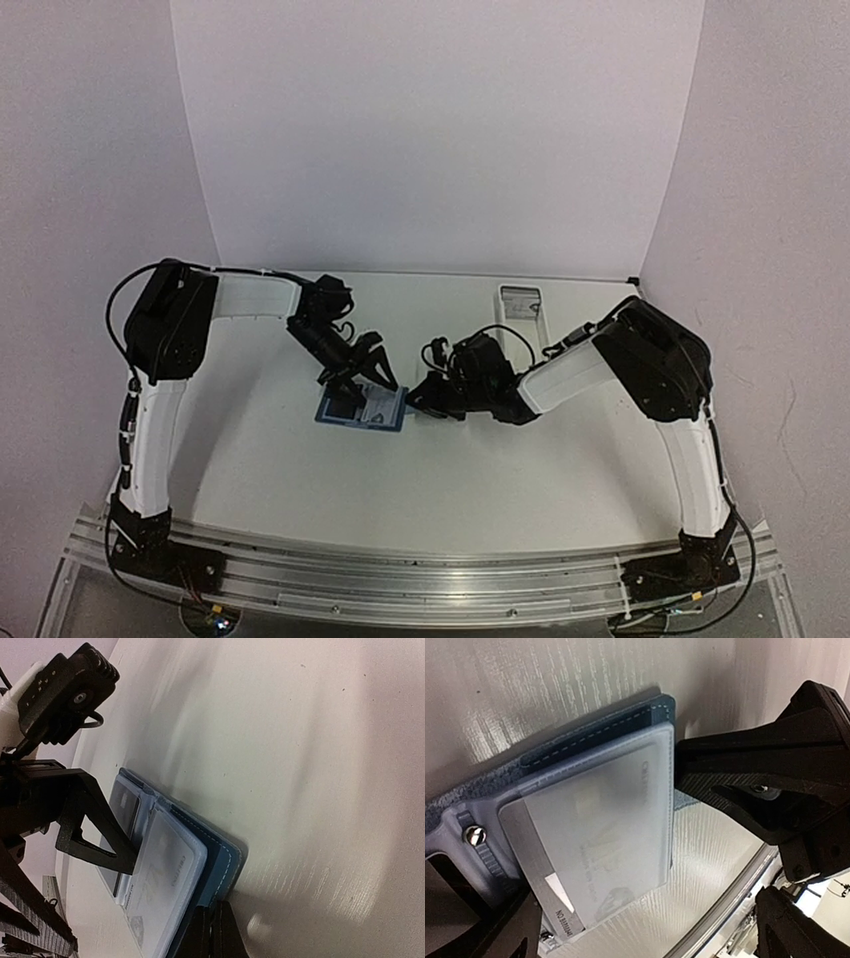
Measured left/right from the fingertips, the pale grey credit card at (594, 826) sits 0.018 metres to the left.
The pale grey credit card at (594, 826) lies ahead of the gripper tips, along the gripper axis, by 0.016 metres.
